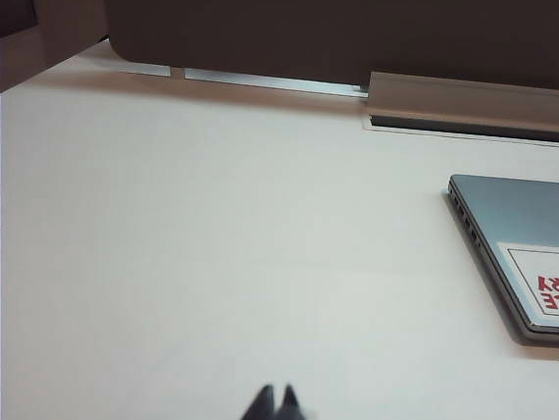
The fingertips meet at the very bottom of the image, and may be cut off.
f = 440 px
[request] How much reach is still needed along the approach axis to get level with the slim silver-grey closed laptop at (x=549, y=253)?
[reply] around 25.3 cm
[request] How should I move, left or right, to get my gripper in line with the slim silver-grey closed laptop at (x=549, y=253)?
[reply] right
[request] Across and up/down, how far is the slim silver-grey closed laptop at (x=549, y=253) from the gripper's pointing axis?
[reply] right: 19.7 cm; down: 12.4 cm
